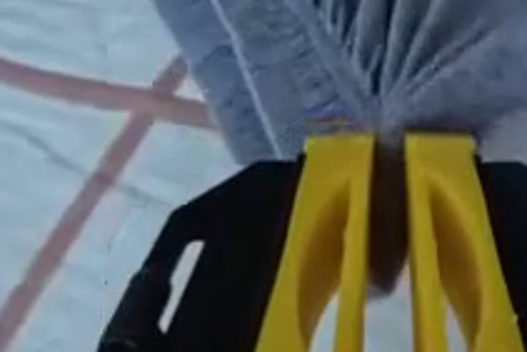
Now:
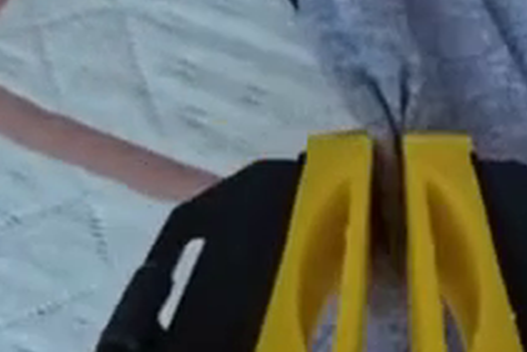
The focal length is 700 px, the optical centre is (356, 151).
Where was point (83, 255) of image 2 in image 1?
out of view
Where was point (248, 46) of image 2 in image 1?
out of view
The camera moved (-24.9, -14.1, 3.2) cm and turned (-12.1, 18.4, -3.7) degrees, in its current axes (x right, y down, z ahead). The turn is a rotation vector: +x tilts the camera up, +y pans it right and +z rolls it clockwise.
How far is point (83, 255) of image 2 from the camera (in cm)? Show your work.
In image 1: out of view, so can't triangulate
Depth by eye: about 20.8 cm
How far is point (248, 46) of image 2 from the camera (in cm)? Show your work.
In image 1: out of view, so can't triangulate
Depth by eye: about 24.4 cm
